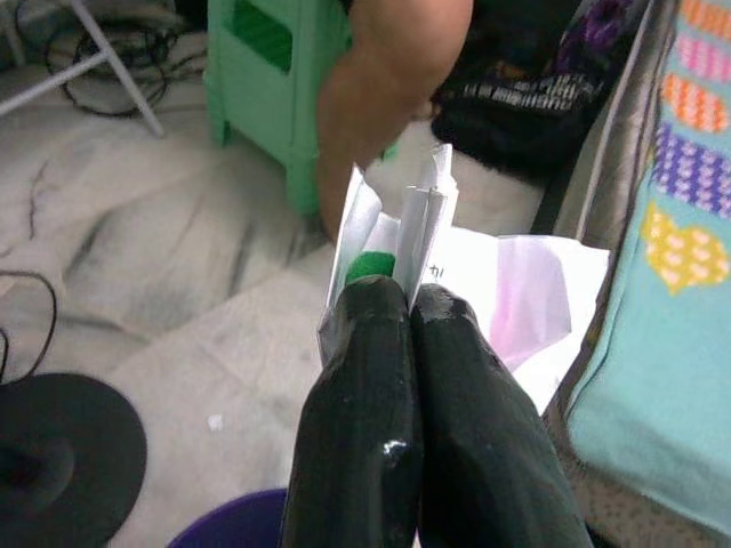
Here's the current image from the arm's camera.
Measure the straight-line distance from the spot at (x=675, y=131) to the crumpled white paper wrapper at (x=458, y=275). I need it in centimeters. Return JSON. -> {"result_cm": 76.0}
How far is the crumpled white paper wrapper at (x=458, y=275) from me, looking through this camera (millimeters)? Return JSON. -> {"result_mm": 120}
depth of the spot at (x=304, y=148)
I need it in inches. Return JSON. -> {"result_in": 33.7}
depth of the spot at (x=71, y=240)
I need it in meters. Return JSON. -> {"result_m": 0.851}
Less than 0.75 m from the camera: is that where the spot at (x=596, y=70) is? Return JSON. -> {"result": false}
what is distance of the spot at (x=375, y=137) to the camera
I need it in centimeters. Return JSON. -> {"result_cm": 61.1}
